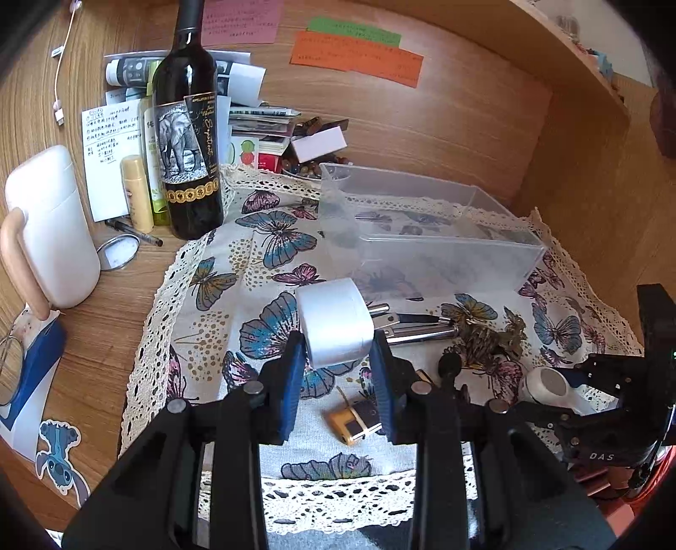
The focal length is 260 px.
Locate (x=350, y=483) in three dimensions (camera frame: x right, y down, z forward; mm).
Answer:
(7, 120, 113)

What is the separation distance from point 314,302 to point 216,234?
0.649ft

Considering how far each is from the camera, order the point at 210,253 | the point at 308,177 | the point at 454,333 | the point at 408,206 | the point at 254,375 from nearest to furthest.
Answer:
1. the point at 254,375
2. the point at 454,333
3. the point at 210,253
4. the point at 308,177
5. the point at 408,206

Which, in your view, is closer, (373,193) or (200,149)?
(200,149)

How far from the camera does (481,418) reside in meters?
0.061

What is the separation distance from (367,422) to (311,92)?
0.423 meters

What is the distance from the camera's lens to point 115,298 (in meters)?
0.183

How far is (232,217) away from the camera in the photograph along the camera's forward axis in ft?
0.983

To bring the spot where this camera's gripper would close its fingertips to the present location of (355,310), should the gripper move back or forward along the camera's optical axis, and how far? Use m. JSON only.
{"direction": "back", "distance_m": 0.020}

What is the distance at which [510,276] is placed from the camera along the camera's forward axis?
26.4 centimetres

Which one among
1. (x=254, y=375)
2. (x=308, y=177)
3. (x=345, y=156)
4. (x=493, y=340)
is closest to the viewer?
(x=254, y=375)

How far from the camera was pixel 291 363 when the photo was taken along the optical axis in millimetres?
92

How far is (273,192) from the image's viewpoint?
31.4cm

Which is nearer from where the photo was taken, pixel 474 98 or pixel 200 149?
pixel 200 149

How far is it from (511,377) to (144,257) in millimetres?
395

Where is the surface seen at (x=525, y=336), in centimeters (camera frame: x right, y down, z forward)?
(20.7, 7.1, 22.7)

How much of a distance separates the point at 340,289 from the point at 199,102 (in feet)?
0.714

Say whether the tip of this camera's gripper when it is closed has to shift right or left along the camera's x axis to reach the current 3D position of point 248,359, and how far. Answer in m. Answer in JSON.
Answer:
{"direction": "left", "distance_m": 0.062}

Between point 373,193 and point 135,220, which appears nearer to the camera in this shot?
point 135,220

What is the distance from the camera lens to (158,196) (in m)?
0.252

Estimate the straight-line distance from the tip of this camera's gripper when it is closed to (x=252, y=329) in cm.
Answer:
8.4

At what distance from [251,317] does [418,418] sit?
0.154 metres

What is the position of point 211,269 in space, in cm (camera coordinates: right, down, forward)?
(-12.0, -0.3, 22.6)

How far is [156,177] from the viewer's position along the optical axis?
237mm

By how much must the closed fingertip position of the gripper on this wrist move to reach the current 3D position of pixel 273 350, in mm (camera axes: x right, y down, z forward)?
(-47, 21, 47)

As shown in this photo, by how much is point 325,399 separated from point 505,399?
152mm

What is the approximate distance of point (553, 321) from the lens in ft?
0.827
